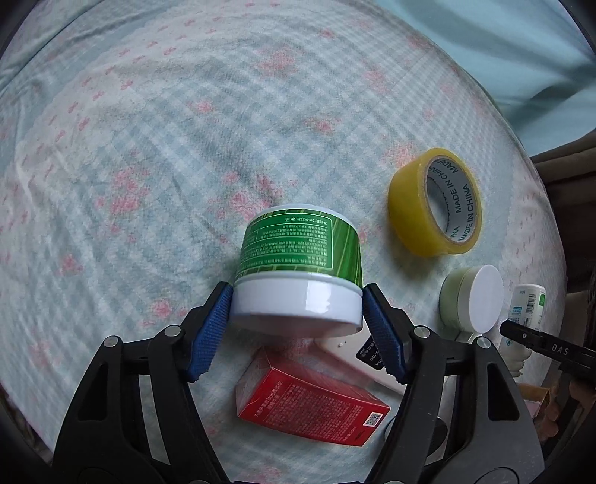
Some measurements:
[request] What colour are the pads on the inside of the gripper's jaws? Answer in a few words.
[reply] Blue
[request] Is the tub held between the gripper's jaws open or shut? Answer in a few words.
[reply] It is shut.
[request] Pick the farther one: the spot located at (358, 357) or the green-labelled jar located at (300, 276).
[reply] the spot located at (358, 357)
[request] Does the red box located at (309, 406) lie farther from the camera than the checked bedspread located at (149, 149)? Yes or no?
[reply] no
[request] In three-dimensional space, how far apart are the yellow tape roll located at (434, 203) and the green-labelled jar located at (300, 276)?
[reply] 18.1 centimetres
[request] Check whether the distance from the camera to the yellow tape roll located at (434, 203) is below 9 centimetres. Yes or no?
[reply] no
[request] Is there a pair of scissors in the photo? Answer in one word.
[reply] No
